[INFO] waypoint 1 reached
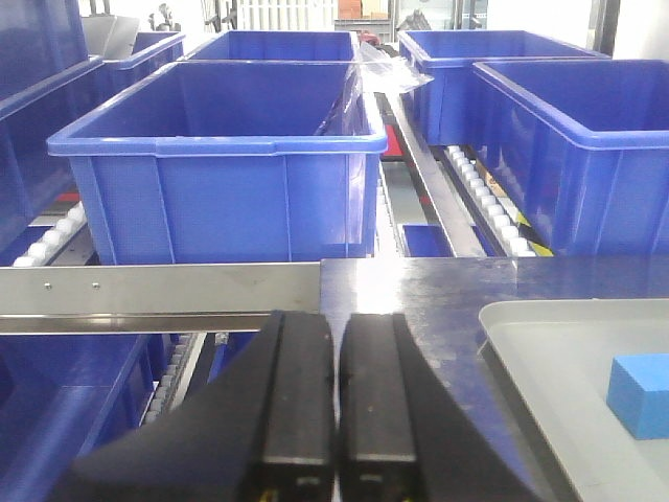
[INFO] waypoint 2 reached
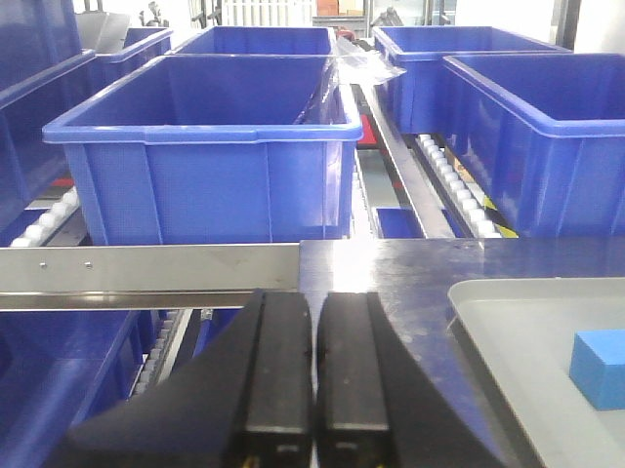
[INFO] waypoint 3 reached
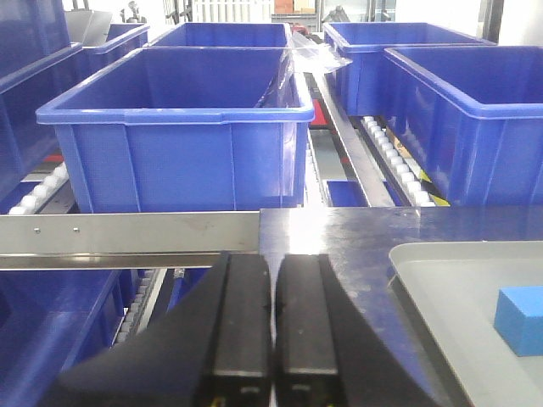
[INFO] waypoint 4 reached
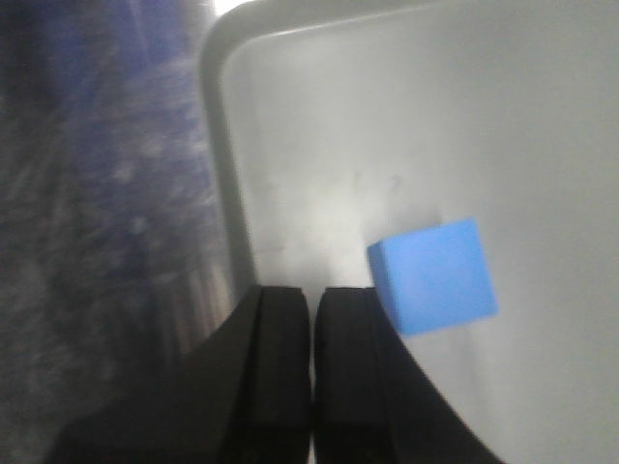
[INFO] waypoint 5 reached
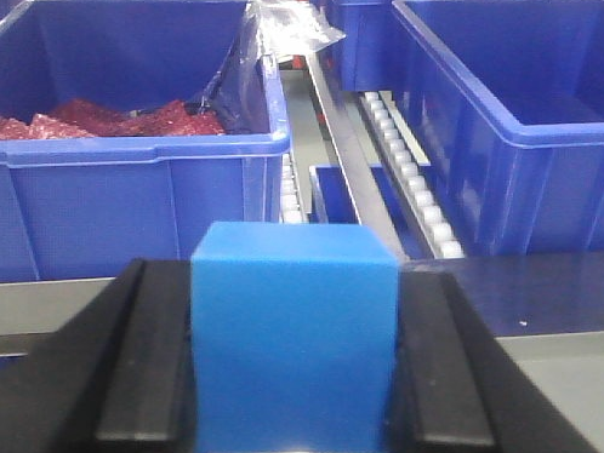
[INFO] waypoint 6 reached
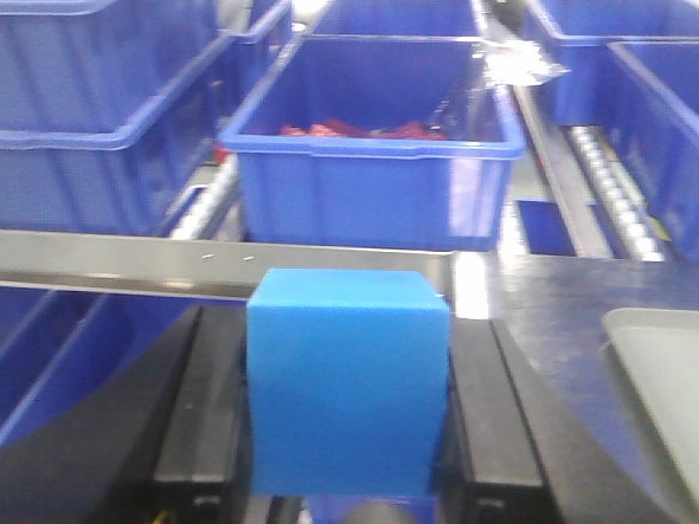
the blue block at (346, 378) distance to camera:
10 cm
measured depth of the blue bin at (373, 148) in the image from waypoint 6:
64 cm
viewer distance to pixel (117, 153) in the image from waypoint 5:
48 cm
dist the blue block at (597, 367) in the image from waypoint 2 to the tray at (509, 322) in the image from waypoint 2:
10 cm
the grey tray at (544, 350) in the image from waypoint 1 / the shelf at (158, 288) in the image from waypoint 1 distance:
41 cm
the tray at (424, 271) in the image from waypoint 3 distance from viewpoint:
40 cm
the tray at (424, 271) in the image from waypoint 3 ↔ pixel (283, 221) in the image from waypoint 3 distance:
18 cm
